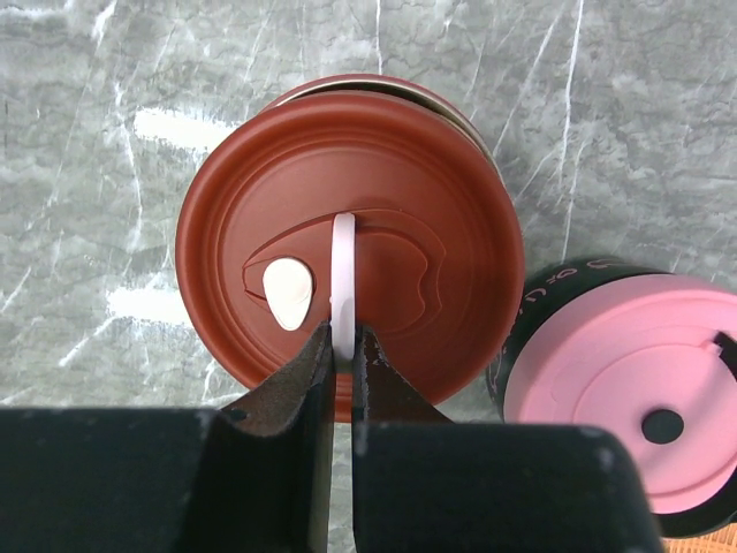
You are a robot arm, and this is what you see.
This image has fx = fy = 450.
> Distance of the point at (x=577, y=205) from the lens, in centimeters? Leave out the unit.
24.2
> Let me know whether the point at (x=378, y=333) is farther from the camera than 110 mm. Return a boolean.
True
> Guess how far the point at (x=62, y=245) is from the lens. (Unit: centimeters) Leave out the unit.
24.0
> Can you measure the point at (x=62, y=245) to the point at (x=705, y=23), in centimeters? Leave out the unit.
35.0
